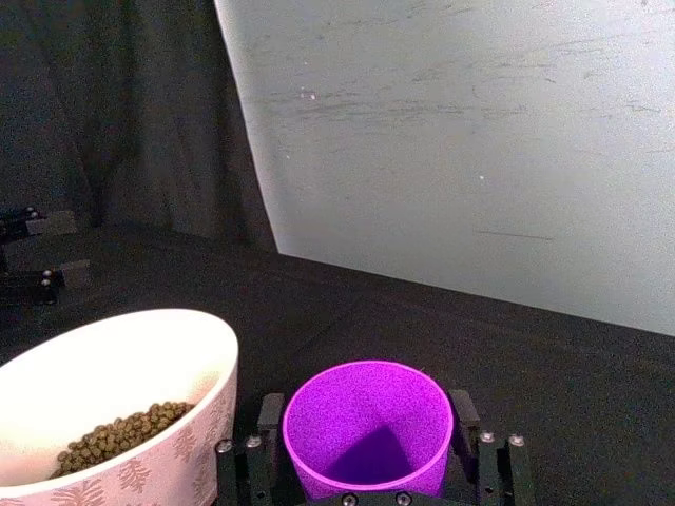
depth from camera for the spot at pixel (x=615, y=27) Maybe 49.1 cm.
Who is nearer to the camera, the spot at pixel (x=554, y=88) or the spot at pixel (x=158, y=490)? The nearer one is the spot at pixel (x=158, y=490).
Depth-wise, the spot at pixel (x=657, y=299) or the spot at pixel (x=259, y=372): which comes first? That's the spot at pixel (x=259, y=372).
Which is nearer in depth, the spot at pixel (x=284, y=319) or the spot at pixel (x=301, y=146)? Pretty sure it's the spot at pixel (x=284, y=319).
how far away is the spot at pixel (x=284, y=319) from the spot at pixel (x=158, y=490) 22.3 cm or so.
